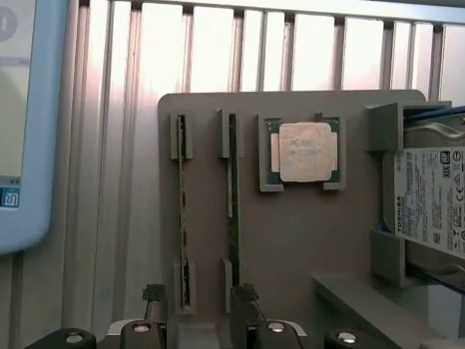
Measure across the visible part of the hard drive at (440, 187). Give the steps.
Physical size ≈ 10.6 cm
Edge pixels: (440, 110), (440, 282)
Size in the image = 282 − 110 = 172 px
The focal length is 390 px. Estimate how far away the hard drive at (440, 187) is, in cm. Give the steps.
Depth = focal length × physical size / size in the image = 390 × 10.6 / 172 = 24.0 cm
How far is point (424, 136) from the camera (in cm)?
24.6
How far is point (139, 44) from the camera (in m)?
0.306
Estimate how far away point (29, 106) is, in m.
0.265
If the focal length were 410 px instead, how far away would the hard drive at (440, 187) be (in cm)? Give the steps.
Depth = focal length × physical size / size in the image = 410 × 10.6 / 172 = 25.3 cm
